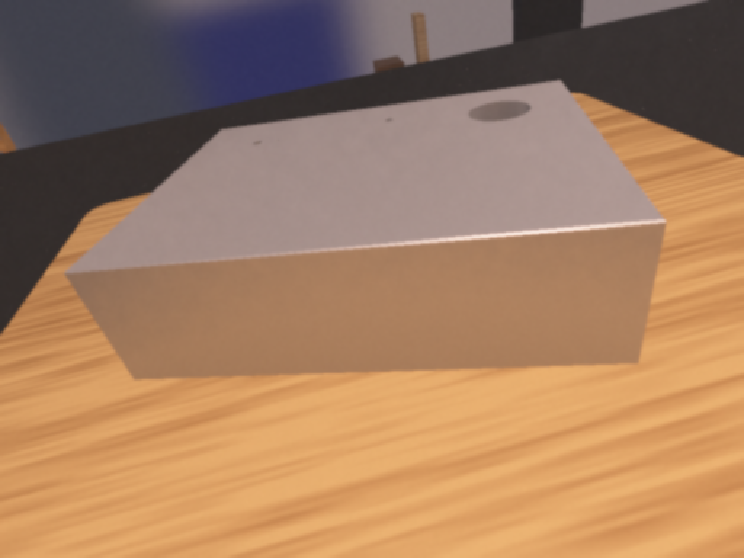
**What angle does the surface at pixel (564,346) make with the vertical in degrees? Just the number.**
0

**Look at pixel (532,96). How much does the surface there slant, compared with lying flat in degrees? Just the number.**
1

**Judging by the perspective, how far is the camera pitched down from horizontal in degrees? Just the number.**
34

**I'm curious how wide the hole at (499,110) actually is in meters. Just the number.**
0.032

